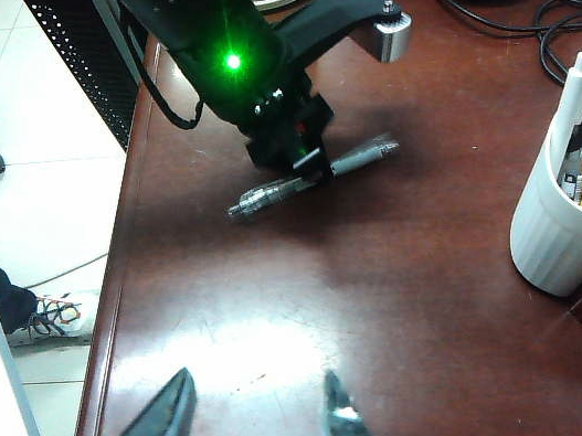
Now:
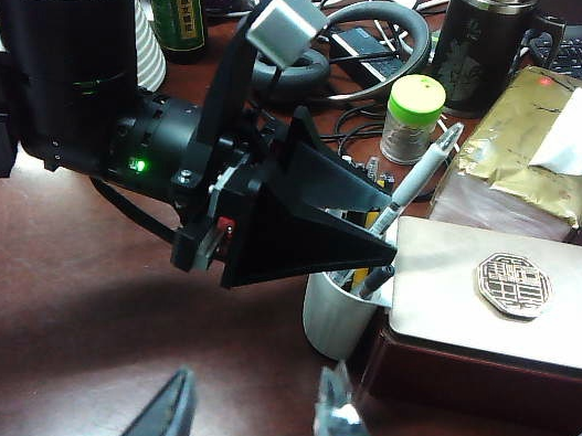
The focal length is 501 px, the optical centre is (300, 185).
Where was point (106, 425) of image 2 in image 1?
[295, 319]
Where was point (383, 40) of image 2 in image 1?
out of view
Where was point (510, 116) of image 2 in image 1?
out of view
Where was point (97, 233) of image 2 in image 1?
hidden
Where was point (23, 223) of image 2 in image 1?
[203, 117]
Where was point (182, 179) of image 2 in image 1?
moved
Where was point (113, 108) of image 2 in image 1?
moved
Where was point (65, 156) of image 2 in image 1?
moved
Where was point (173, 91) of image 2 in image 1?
out of view
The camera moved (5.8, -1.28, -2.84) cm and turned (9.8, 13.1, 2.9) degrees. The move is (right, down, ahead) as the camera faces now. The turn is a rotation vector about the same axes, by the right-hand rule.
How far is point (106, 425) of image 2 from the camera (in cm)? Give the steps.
Match in image 1: (295, 319)
Lens distortion: small
Corrected for the turn = (295, 319) rotated by (-9.8, -13.1, -2.9) degrees = (184, 425)
Disparity in x = 184 - 106 = 78 px
Pixels from centre = 184 - 300 = -116 px
Depth = (focal length * move right - pixels from centre * move ahead) / disparity = (501 * 5.8 - (-116) * (-2.84)) / 78 = (2905.8 - 329.44) / 78 = 2576.36 / 78 = 33.0 cm
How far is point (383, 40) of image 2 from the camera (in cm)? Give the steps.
Match in image 1: out of view, so can't triangulate
Depth by eye: about 63.9 cm
